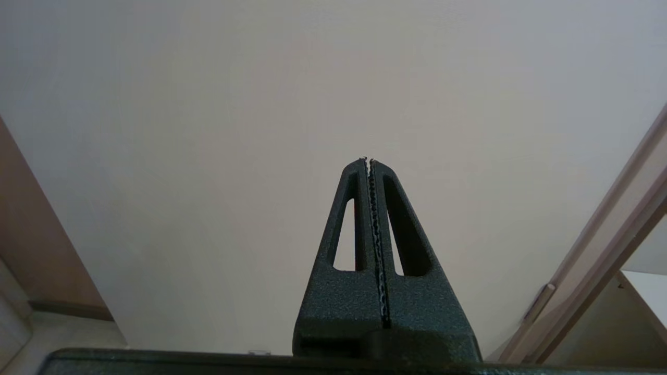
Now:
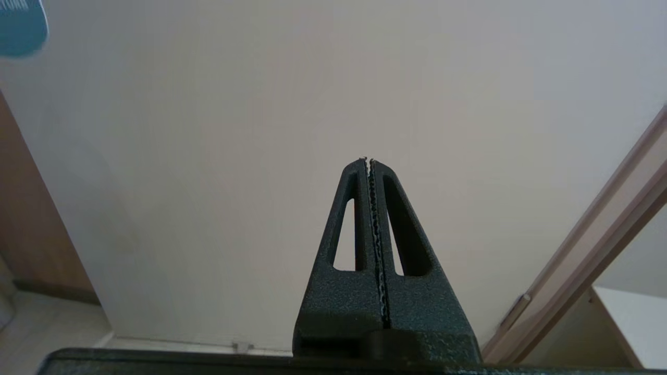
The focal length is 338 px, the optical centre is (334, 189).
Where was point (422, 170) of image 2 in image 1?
[430, 160]
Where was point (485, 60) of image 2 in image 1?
[489, 37]
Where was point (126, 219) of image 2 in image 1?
[132, 231]
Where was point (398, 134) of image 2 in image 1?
[402, 123]
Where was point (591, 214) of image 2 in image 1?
[614, 194]
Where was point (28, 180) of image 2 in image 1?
[34, 199]
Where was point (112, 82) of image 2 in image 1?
[106, 91]
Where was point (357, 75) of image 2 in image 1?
[355, 64]
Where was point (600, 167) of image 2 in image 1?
[621, 143]
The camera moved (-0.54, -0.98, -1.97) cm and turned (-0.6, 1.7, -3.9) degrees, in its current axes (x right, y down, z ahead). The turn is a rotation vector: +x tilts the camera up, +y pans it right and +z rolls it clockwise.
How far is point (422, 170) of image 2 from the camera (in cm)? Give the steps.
Match in image 1: (430, 160)
Lens distortion: small
Corrected for the turn = (430, 160) rotated by (0.6, -1.7, 3.9) degrees = (421, 163)
Parallax in y = 163 - 170 = -7 px, too small to triangulate
Depth ≈ 52.6 cm
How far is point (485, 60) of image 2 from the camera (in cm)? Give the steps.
Match in image 1: (489, 37)
Lens distortion: small
Corrected for the turn = (489, 37) rotated by (0.6, -1.7, 3.9) degrees = (488, 45)
Parallax in y = 45 - 60 = -15 px
Pixels from centre = 45 - 189 = -144 px
Depth = (focal length · move down - pixels from centre · move ahead) / parallax = (338 · (-0.98) - (-144) · (-1.97)) / (-15) = (-331.24 - 283.68) / (-15) = -614.92 / (-15) = 41.0 cm
